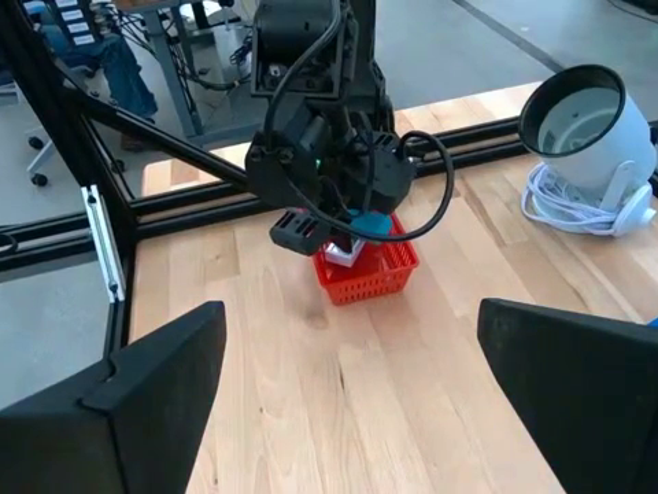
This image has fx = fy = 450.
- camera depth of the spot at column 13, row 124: 2.51 m
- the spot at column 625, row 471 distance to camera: 0.07 m
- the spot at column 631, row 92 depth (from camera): 2.29 m
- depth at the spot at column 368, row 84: 0.52 m
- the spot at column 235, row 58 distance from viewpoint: 2.52 m
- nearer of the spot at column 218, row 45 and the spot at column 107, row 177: The spot at column 107, row 177
